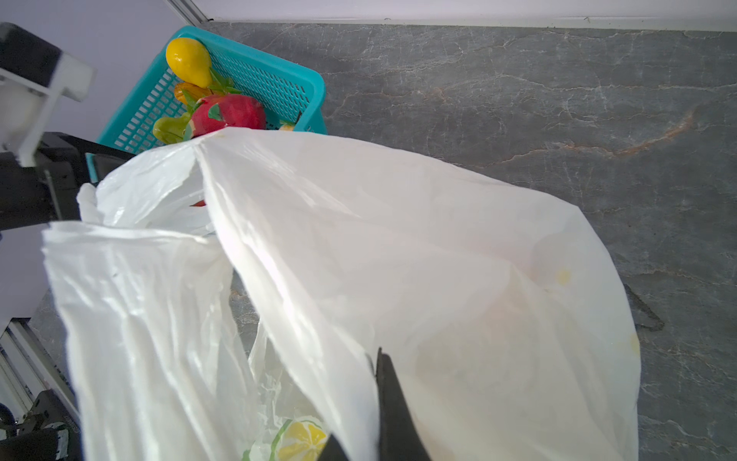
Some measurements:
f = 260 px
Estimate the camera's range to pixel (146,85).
41.8 cm
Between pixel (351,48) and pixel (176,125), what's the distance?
30.4 cm
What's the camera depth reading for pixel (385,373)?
7.5 cm
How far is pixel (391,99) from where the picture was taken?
37.9 cm
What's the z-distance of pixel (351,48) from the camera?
43.6 cm
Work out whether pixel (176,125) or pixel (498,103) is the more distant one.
pixel (176,125)
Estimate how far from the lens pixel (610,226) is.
25.4 cm
